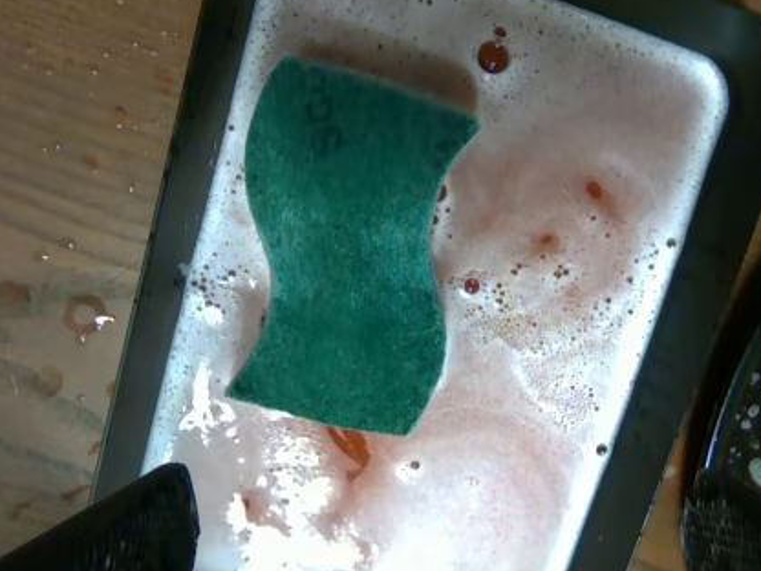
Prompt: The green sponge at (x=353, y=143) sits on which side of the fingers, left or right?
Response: Left, as far as I can tell.

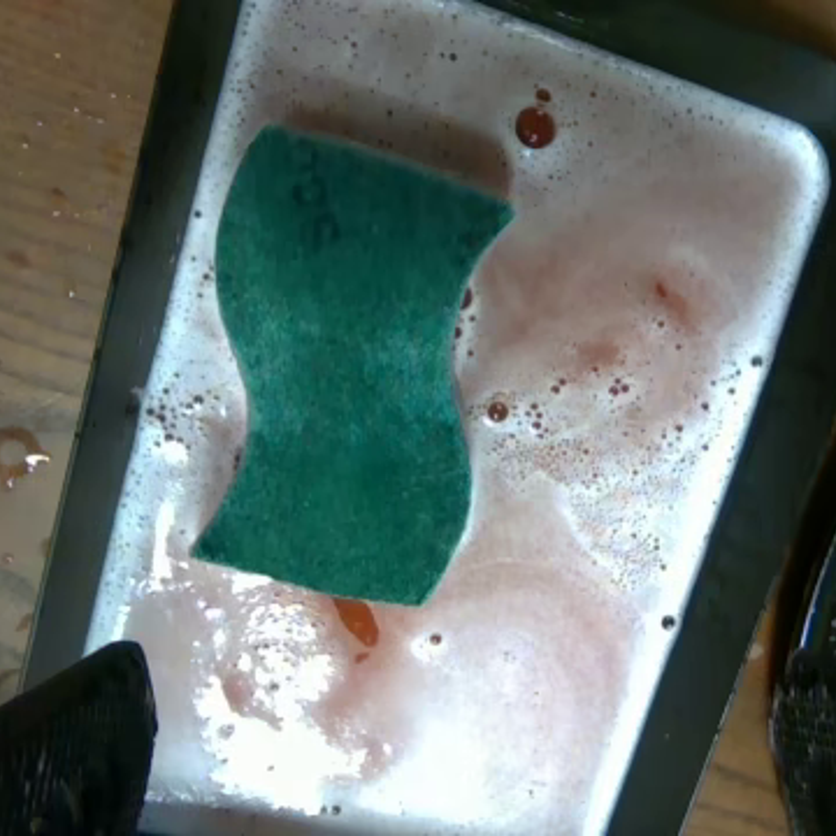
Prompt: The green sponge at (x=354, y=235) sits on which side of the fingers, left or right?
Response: Left, as far as I can tell.

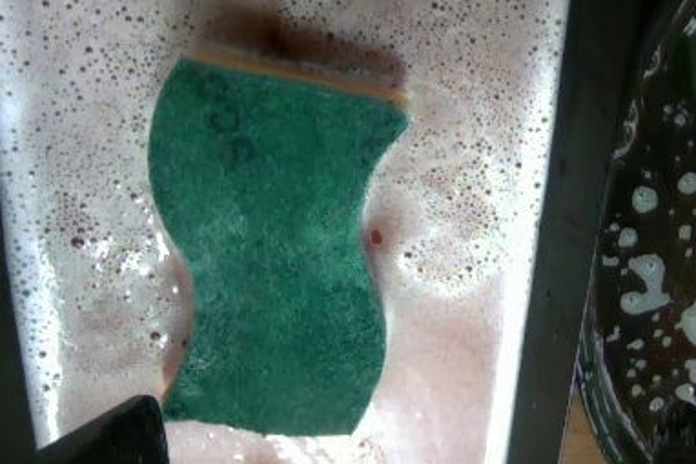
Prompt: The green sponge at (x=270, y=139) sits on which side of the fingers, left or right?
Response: Left, as far as I can tell.

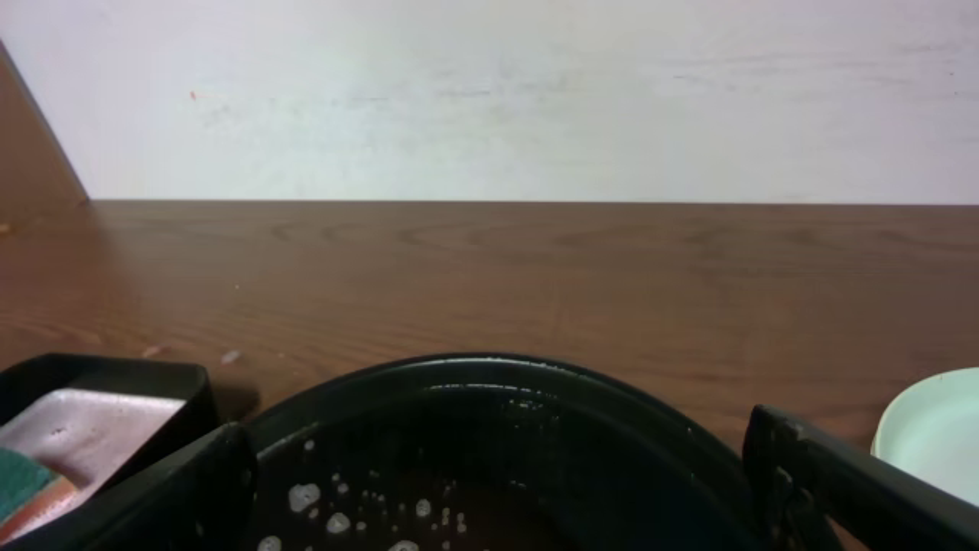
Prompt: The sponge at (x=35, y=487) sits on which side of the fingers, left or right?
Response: Left, as far as I can tell.

